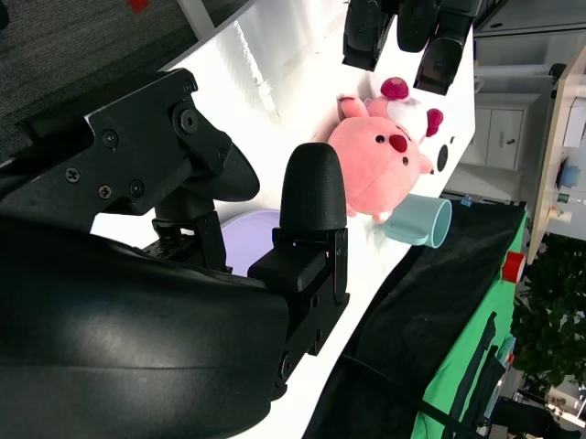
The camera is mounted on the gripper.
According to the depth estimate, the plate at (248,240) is 37.6 cm from the camera.
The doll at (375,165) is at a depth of 41.4 cm.
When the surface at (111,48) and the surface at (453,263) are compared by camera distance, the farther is the surface at (453,263).
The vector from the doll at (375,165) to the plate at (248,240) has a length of 16.8 cm.
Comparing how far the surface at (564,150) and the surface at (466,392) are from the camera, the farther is the surface at (564,150).
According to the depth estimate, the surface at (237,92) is 32.9 cm from the camera.
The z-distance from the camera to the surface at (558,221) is 234.3 cm.
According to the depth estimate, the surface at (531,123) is 196.7 cm from the camera.
